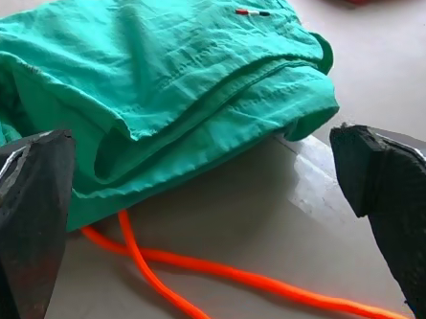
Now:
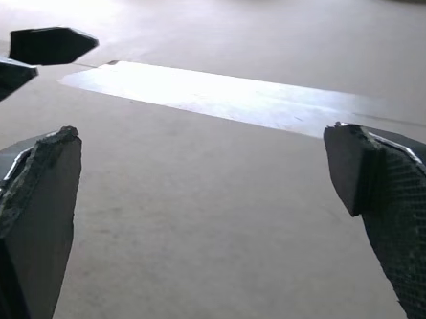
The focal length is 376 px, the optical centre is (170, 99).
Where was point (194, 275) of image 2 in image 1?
out of view
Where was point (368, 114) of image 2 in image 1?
hidden
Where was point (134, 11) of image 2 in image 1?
out of view
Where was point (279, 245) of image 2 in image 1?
out of view
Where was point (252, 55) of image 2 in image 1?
hidden
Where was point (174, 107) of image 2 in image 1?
hidden
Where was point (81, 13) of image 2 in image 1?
out of view
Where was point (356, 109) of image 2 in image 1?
hidden
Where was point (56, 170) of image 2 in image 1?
on the gripper
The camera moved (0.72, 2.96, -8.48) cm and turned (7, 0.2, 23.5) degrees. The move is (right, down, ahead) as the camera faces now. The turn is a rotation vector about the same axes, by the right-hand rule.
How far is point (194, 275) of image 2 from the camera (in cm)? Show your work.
Same point in image 1: out of view, so can't triangulate
Estimated depth ≈ 22.1 cm
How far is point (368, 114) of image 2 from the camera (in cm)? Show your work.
Same point in image 1: hidden, so can't triangulate
Estimated depth ≈ 27.6 cm
